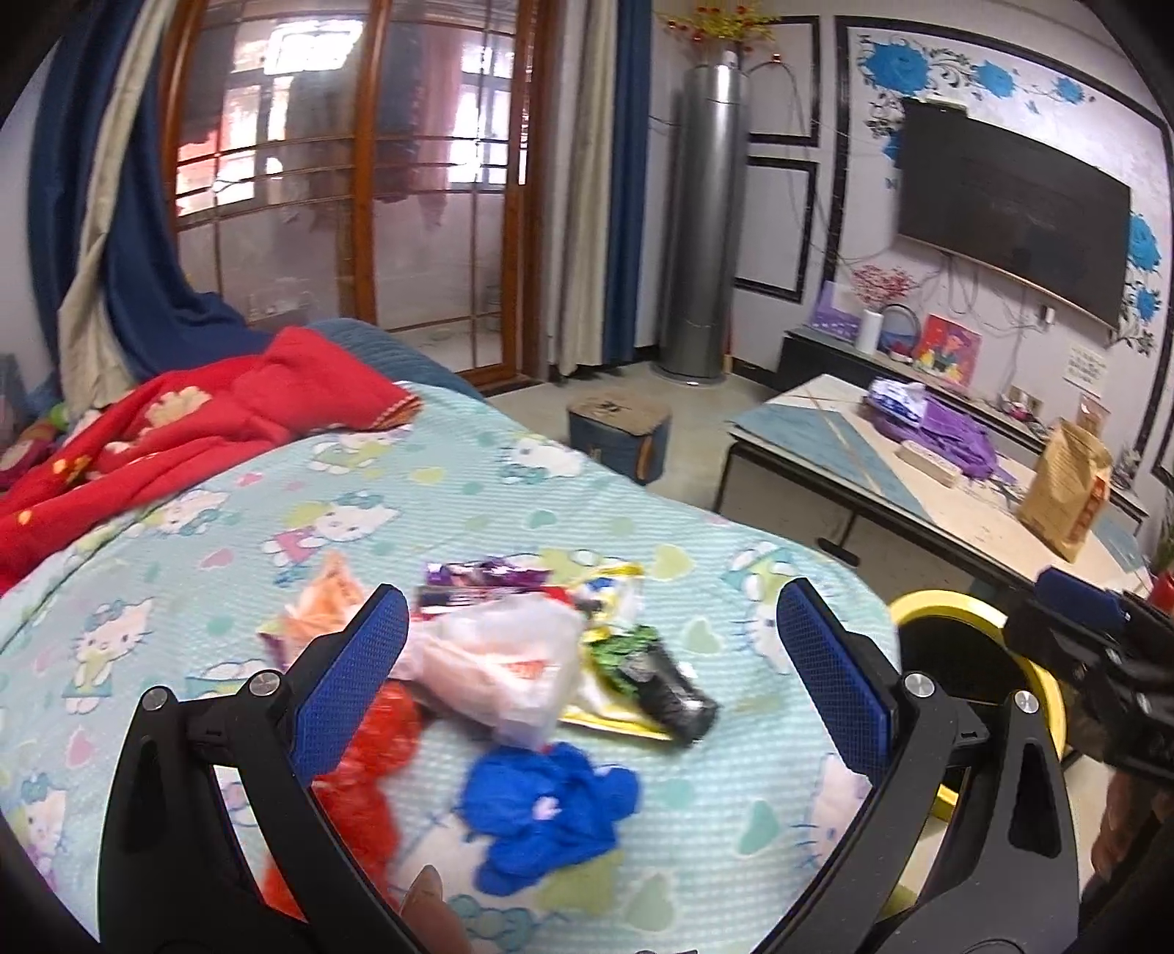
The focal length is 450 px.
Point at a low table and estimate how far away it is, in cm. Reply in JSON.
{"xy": [898, 478], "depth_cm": 75.9}
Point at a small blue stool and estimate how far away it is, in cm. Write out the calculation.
Pixel: (621, 434)
Endpoints: (568, 427), (668, 444)
Span in the image = √((668 - 568)² + (444 - 427)²) = 101 px
Physical span ≈ 32.0 cm
Distance = focal length × physical span / span in the image = 450 × 32.0 / 101 = 142.6 cm
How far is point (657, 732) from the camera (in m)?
0.19
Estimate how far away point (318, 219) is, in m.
1.30
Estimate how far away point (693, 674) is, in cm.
24.5
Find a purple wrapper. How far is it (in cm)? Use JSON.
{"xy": [478, 577], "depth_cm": 27.2}
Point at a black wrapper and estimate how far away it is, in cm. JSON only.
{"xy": [672, 687], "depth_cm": 19.7}
